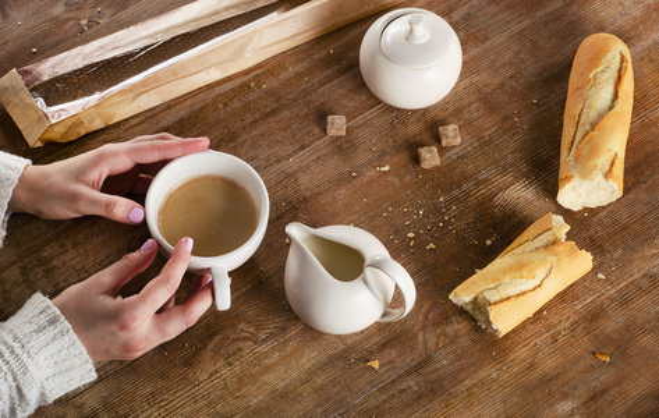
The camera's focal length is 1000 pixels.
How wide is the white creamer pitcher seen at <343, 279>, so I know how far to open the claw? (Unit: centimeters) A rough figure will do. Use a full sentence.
The estimated width of the white creamer pitcher seen at <343, 279> is 11 cm.

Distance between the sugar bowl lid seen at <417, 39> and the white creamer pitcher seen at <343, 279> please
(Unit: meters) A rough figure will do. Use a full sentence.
Taking depth into account, the sugar bowl lid seen at <417, 39> and the white creamer pitcher seen at <343, 279> are 0.23 m apart.

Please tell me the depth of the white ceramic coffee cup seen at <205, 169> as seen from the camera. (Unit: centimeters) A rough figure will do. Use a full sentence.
The depth of the white ceramic coffee cup seen at <205, 169> is 85 cm.

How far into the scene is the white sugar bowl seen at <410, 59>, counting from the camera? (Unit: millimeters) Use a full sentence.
Looking through the camera, the white sugar bowl seen at <410, 59> is about 896 mm away.

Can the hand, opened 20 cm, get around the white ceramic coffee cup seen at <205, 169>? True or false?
true

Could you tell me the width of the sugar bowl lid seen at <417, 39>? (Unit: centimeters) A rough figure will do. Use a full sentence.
To grasp the sugar bowl lid seen at <417, 39>, the gripper must open about 7 cm.

